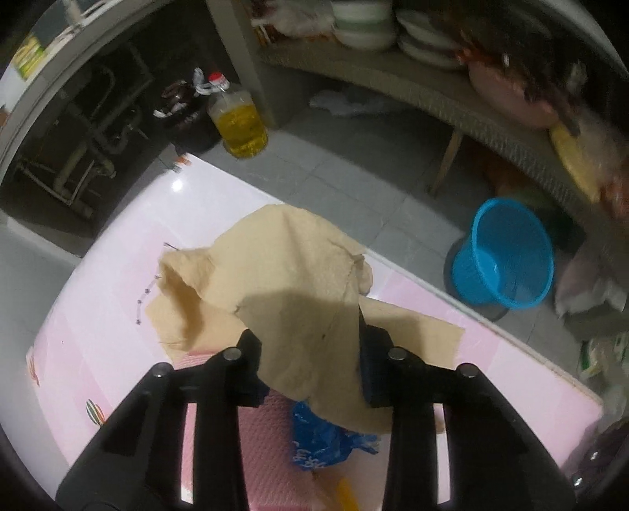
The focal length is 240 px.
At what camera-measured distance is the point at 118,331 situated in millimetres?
155

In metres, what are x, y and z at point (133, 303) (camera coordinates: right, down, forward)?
(-0.159, 0.046, 0.162)

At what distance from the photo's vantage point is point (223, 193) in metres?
0.19

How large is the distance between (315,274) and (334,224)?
0.59 metres

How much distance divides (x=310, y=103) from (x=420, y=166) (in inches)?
20.56

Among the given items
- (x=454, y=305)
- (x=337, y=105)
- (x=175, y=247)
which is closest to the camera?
(x=454, y=305)

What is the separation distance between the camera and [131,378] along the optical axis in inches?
5.44

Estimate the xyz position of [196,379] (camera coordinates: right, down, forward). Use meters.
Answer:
(-0.042, 0.045, 0.068)

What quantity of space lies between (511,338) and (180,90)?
3.485ft

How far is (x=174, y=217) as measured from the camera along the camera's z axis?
0.19 meters

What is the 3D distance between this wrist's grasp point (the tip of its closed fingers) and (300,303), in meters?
0.03

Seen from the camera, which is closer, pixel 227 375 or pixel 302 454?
pixel 227 375

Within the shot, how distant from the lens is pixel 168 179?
0.21m

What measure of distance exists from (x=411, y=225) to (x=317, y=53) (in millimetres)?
542

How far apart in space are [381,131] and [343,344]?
2.865 ft

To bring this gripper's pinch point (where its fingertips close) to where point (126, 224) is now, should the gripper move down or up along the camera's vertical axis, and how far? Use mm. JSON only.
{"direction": "up", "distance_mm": 62}

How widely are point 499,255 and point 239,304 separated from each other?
2.259ft

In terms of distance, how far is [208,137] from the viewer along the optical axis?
2.783 feet

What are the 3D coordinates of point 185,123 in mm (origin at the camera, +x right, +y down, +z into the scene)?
(-489, -477, 722)

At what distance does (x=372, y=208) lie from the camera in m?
0.69

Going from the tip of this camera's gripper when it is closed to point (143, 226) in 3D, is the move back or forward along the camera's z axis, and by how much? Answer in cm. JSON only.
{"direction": "forward", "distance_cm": 6.0}

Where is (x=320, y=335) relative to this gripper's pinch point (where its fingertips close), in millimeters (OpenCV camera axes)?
(2, 1, -34)

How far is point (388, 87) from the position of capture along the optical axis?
43.4 cm

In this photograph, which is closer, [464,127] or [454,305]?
[454,305]

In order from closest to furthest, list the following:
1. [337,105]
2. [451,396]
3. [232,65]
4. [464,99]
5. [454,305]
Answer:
[451,396]
[454,305]
[464,99]
[232,65]
[337,105]

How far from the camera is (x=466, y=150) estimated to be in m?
0.69

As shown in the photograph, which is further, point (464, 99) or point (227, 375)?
point (464, 99)
